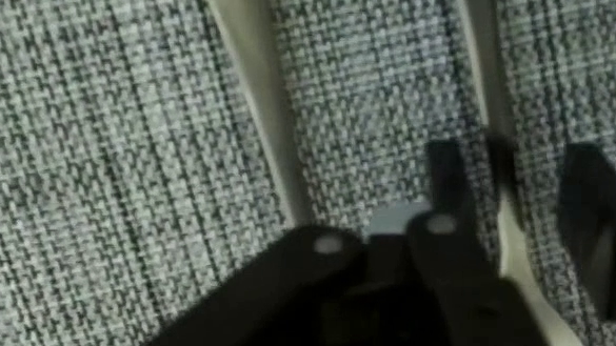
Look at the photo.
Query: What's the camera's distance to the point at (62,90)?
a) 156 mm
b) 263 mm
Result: a)
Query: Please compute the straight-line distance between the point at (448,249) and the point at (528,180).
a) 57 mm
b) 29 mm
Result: a)
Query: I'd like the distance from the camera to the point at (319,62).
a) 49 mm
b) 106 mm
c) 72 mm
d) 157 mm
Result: d)
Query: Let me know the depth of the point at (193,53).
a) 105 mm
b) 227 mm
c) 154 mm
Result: c)
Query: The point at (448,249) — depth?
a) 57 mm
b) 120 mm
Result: b)
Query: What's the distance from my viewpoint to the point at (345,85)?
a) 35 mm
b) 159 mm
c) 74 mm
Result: b)
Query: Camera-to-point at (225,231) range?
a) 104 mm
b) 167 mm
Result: b)
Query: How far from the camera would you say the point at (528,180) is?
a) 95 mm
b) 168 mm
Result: b)
